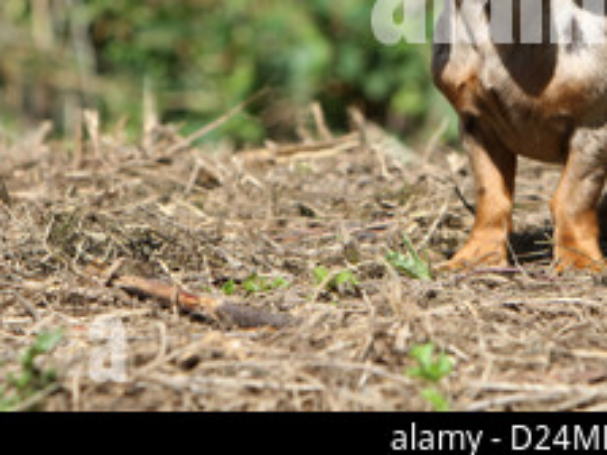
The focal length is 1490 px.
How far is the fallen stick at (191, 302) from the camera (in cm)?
294.1
